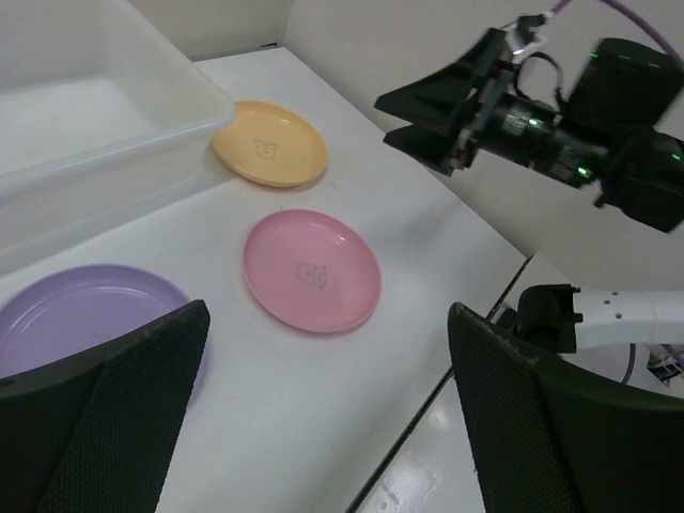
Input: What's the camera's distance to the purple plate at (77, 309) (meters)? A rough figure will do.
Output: approx. 0.44m
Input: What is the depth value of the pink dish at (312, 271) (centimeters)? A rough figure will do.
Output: approx. 59cm
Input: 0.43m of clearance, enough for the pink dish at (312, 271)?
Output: yes
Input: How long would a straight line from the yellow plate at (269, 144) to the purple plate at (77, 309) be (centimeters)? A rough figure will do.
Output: approx. 40cm
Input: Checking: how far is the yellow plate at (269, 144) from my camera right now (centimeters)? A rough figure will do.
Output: approx. 71cm
